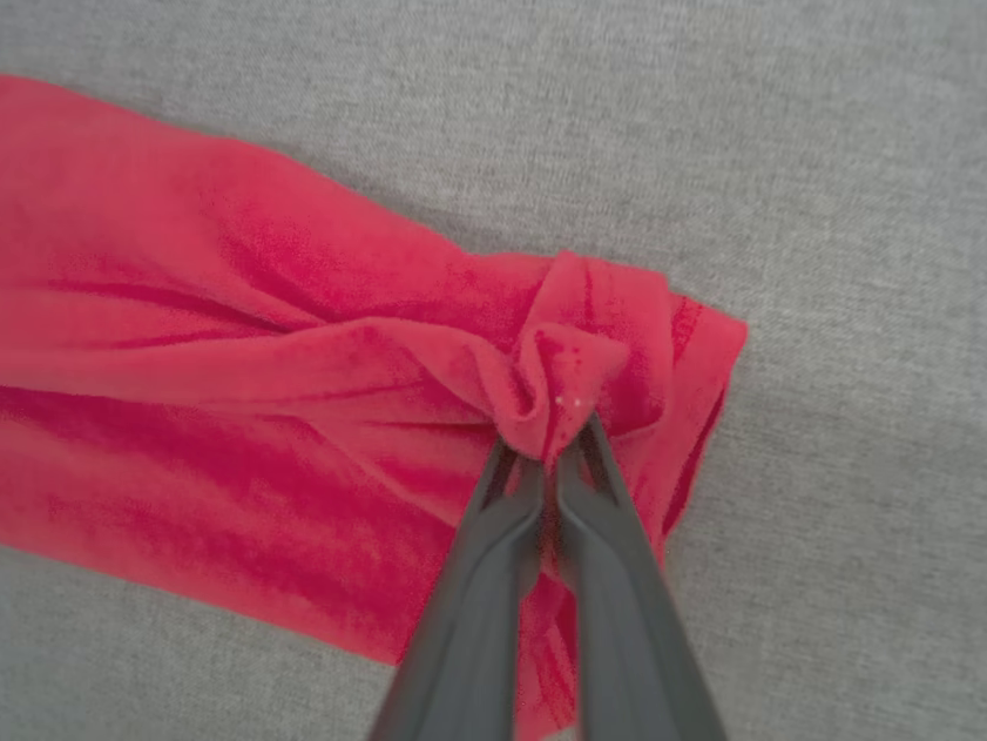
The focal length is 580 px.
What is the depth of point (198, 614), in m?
0.156
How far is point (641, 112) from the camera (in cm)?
14.6
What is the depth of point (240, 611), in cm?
13.9
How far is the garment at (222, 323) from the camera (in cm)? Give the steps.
Real size ≈ 10.9 cm
Opposite edges: (141, 582), (276, 153)
Size in the image = sqrt((276 - 141)^2 + (582 - 153)^2) = 450 px
Distance from the camera = focal length * real size / size in the image = 580 * 10.9 / 450 = 14.0 cm
